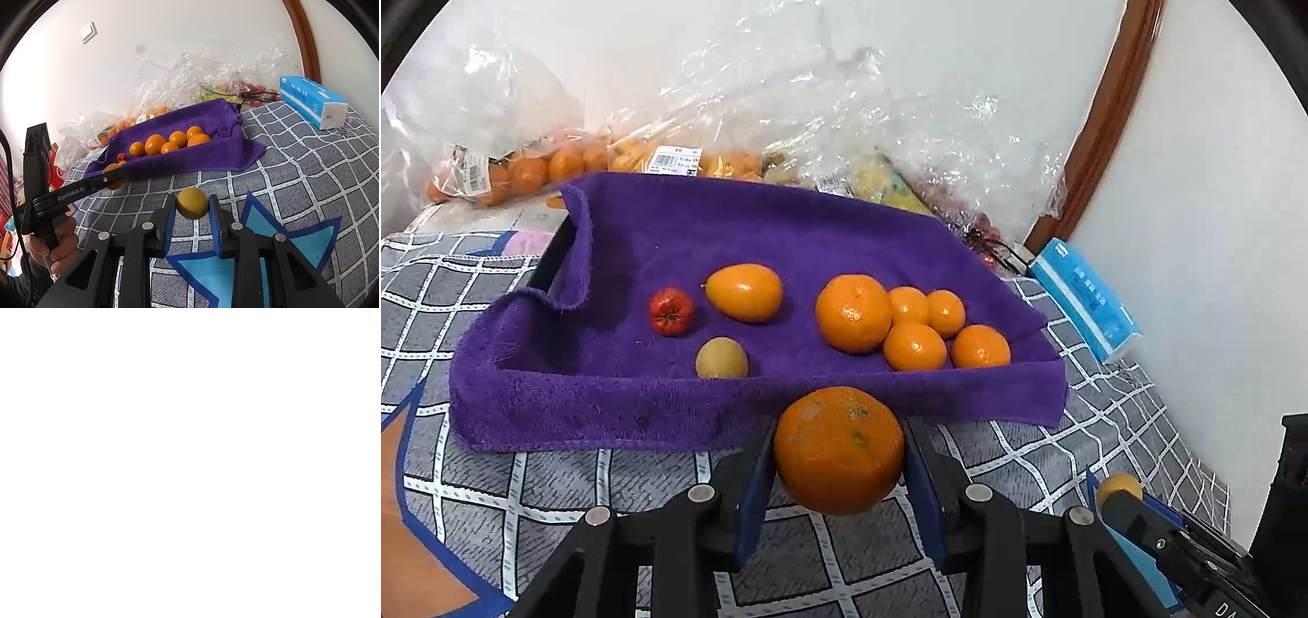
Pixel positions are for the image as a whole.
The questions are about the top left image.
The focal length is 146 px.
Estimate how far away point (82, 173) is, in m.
0.372
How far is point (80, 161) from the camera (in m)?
0.451
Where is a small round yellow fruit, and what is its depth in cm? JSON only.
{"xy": [192, 203], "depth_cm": 10.6}
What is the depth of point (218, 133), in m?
0.267
